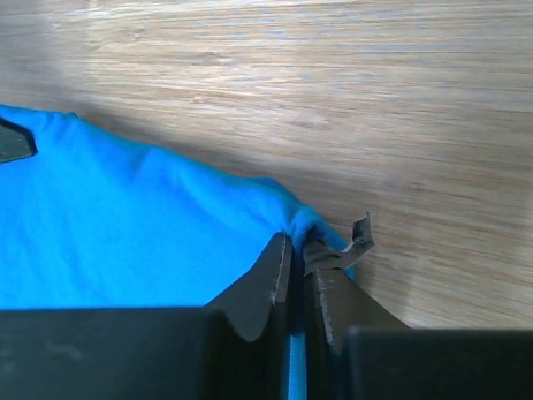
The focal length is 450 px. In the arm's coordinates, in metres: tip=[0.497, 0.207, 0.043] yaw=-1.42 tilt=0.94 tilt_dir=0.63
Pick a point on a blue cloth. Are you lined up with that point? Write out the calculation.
Blue cloth: at (106, 220)
Going straight down, the gripper lands at: (333, 238)
Gap right in the picture: about -0.111 m
Gap up in the picture: about 0.000 m
Picture right, in the arm's axes = (cos(yaw), sin(yaw)) = (cos(-1.42), sin(-1.42)) = (0.150, -0.989)
Picture up, in the arm's axes = (-sin(yaw), cos(yaw)) = (0.989, 0.150)
Move = gap right * picture right + gap up * picture up = -0.111 * (0.150, -0.989) + 0.000 * (0.989, 0.150) = (-0.017, 0.110) m
Goal = tip + move = (0.497, 0.207) + (-0.017, 0.110) = (0.480, 0.317) m
Distance to move = sqrt((-0.017)^2 + 0.110^2) = 0.111 m
Lined up (within 0.02 m)? 0.111 >= 0.02, so no
